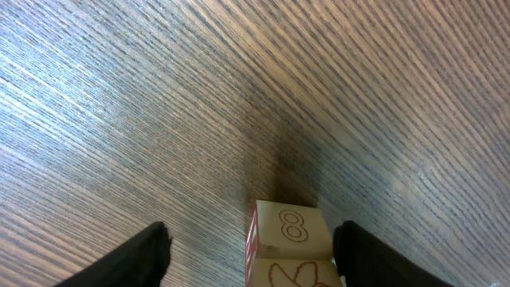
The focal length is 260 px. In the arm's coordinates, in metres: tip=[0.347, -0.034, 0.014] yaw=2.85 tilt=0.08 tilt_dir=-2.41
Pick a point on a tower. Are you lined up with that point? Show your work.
Tower: pixel (291, 239)
Going straight down, the gripper lands at: (252, 217)
Gap right in the picture ~ 0.015 m
Gap up in the picture ~ -0.005 m
Picture right, in the arm's axes = (cos(yaw), sin(yaw)) = (cos(2.85), sin(2.85)) = (-0.958, 0.287)
Picture up, in the arm's axes = (-sin(yaw), cos(yaw)) = (-0.287, -0.958)
Move = gap right * picture right + gap up * picture up = 0.015 * (-0.958, 0.287) + (-0.005) * (-0.287, -0.958) = (-0.013, 0.009) m
Target = tip + move = (0.347, -0.034) + (-0.013, 0.009) = (0.334, -0.025) m
Length of the move = sqrt((-0.013)**2 + 0.009**2) = 0.016 m
Lined up (within 0.02 m)? 0.016 < 0.02, so yes
